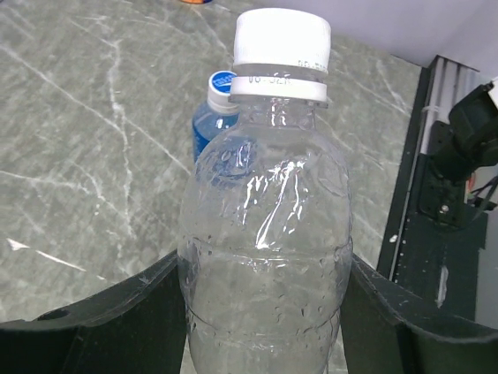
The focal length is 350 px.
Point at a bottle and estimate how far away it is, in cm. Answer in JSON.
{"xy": [266, 240], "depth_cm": 10.1}
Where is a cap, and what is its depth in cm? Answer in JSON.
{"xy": [221, 80], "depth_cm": 28.9}
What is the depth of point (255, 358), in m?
0.111
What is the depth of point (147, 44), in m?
0.581
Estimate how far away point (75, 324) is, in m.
0.067
